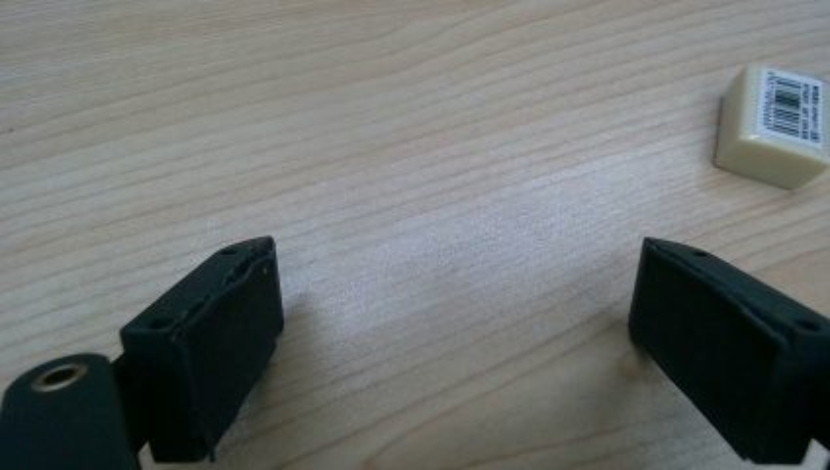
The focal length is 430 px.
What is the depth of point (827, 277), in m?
0.108
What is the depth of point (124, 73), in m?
0.142
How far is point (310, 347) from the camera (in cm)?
10.0
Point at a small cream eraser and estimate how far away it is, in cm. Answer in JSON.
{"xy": [774, 147], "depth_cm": 11.1}
